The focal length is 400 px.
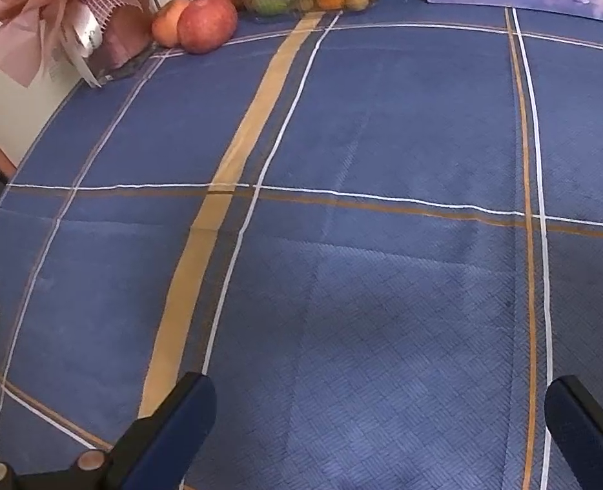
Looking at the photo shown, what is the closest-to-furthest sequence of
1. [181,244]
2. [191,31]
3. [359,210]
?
[359,210]
[181,244]
[191,31]

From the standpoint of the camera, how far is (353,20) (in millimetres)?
392

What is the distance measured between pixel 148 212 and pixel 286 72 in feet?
0.609

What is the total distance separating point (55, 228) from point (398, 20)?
42.5 cm

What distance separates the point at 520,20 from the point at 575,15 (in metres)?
0.081

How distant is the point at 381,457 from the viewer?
181mm

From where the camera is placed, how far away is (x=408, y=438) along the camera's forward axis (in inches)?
7.16

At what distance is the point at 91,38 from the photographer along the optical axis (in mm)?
374

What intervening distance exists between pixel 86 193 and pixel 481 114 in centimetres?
38.1

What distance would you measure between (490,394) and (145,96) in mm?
467

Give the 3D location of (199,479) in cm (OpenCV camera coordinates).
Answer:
(-6.7, 13.6, 20.2)

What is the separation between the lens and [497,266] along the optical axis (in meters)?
0.213

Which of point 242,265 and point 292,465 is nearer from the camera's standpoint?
point 292,465

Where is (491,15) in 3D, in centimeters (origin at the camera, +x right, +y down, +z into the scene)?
(19.4, -25.6, 34.3)

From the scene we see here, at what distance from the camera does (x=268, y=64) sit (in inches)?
15.19

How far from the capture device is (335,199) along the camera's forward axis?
27.1 centimetres

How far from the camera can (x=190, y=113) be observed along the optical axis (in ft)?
1.249

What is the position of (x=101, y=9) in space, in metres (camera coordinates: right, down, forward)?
(-0.248, -0.270, 0.363)

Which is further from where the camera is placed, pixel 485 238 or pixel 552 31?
pixel 552 31

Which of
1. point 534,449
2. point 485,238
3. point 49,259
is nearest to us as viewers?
point 534,449

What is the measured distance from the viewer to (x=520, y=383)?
6.95 inches

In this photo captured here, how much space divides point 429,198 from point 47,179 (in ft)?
1.472

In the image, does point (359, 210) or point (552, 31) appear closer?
point (359, 210)
